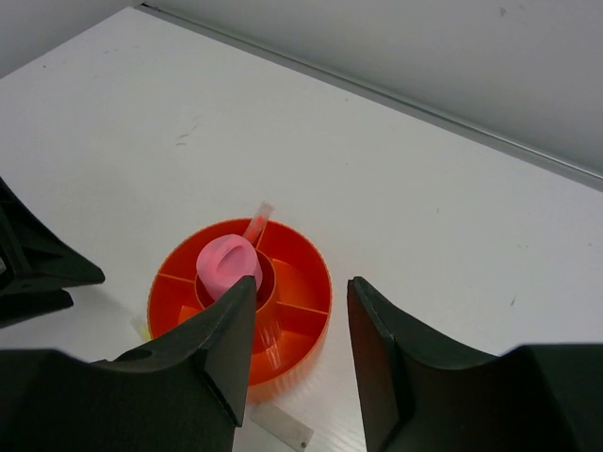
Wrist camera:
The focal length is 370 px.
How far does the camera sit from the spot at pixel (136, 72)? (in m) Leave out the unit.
0.617
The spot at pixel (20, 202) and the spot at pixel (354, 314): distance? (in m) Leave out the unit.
0.258
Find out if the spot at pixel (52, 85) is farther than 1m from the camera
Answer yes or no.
No.
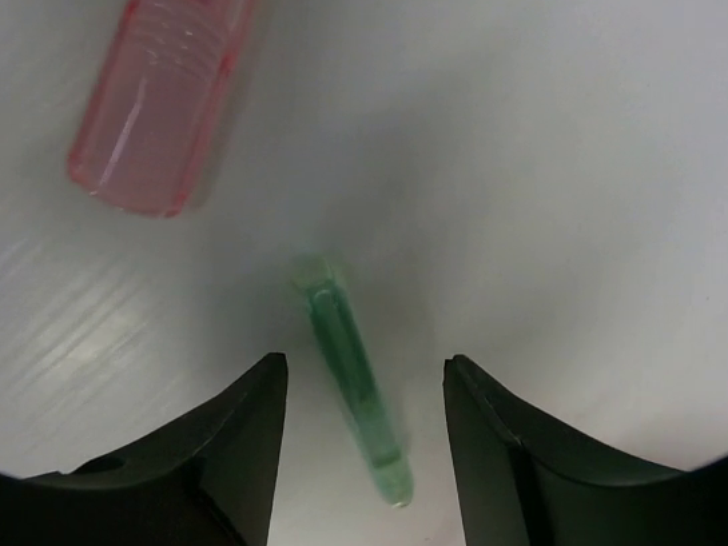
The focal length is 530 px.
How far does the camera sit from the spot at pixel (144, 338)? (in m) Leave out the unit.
0.141
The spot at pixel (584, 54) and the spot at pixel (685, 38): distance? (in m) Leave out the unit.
0.035
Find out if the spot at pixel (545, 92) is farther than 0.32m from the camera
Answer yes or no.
No.
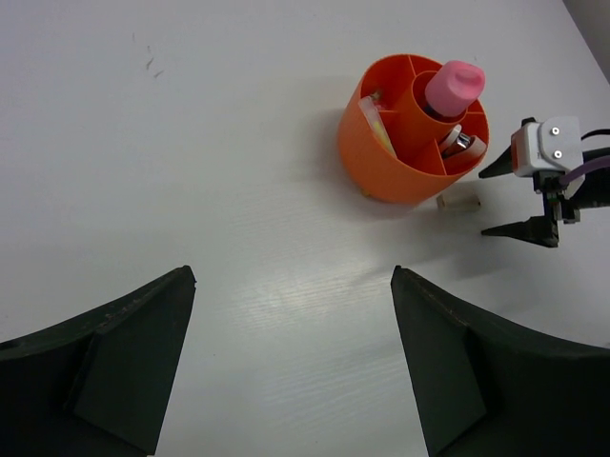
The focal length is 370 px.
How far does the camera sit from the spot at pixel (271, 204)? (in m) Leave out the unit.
0.398
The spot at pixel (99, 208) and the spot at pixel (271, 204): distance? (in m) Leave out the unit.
0.165
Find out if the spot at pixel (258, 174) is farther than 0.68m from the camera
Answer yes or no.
No.
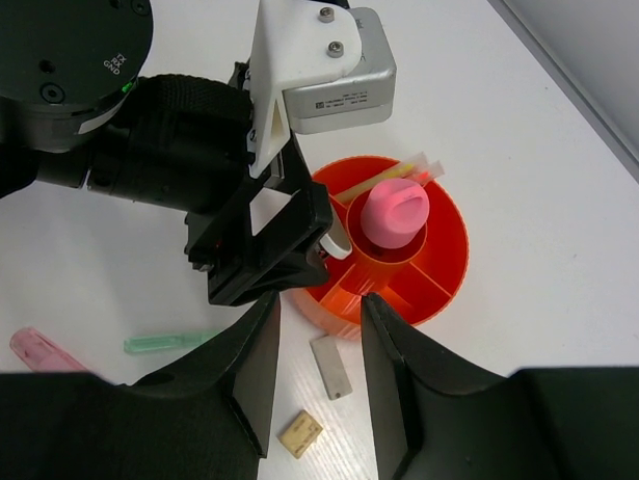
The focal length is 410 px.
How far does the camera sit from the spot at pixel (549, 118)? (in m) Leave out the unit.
0.512
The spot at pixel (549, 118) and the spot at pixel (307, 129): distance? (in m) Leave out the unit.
0.473
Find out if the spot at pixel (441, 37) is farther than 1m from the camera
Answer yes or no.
No.
